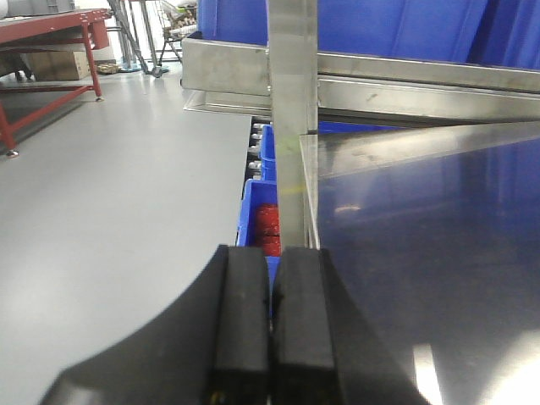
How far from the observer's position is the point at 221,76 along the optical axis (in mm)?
617

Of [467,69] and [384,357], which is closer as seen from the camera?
[384,357]

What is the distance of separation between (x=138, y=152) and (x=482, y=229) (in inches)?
86.40

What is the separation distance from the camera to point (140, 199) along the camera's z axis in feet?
6.029

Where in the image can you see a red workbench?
[50,32]

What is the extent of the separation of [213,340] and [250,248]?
3.8 cm

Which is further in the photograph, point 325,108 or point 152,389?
point 325,108

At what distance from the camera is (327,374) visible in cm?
7.2

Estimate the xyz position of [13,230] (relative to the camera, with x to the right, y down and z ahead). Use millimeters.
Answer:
(-1019, 112, 1656)

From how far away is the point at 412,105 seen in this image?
61.1 centimetres

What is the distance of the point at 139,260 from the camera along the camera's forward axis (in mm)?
1440

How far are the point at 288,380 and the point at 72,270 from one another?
4.915 ft

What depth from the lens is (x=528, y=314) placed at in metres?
0.291

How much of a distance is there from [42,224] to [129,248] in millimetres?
457

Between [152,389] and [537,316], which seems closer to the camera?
[152,389]

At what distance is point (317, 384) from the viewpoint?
7.4 cm

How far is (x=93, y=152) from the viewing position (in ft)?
7.856

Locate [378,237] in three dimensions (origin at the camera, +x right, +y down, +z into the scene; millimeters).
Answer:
(95, 31, 370)
